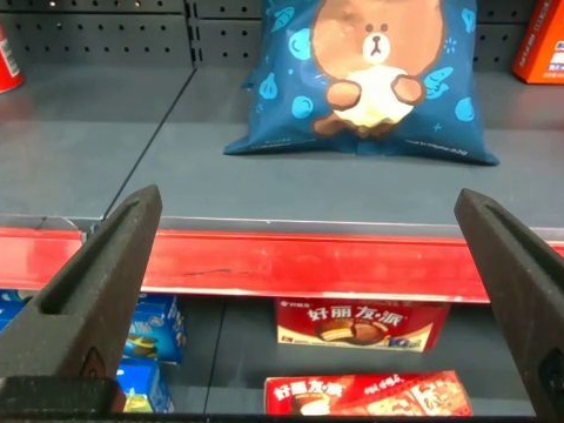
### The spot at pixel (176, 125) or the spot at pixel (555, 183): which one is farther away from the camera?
The spot at pixel (176, 125) is deeper.

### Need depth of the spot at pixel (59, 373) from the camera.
About 6.4 centimeters.

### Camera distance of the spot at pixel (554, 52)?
42.4 centimeters, roughly.

